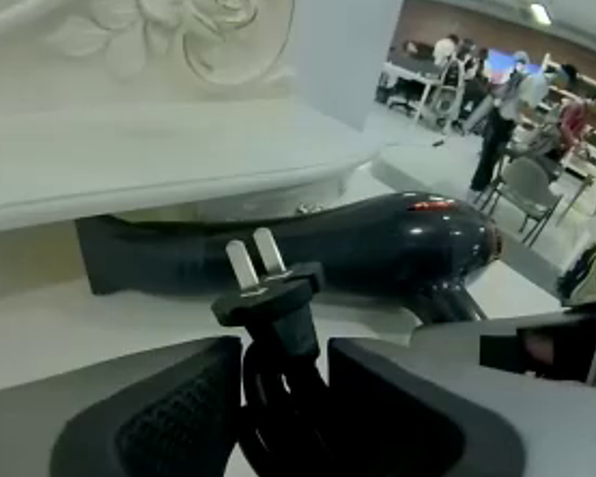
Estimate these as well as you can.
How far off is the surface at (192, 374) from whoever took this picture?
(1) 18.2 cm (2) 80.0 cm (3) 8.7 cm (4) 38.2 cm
3
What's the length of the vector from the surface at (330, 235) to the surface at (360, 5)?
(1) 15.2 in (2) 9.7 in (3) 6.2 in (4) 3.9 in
1
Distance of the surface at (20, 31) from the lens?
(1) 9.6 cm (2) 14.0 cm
2
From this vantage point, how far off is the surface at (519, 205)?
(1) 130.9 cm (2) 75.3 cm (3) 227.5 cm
3
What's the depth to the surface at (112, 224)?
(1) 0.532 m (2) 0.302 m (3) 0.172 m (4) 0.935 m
3
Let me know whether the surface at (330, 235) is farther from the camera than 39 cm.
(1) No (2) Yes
1
